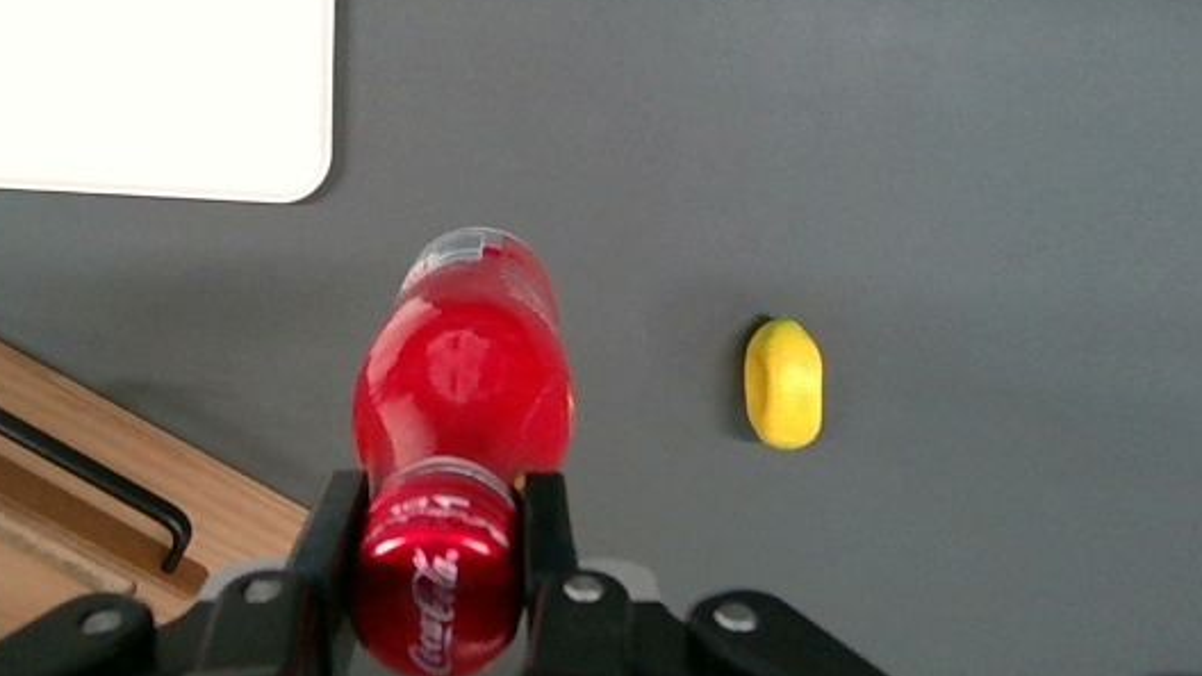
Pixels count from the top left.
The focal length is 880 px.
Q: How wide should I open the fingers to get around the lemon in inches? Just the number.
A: 1.8
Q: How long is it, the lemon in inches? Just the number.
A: 3.4
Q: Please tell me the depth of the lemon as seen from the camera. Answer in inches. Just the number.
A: 21.9
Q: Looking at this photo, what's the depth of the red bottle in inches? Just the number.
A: 6.8
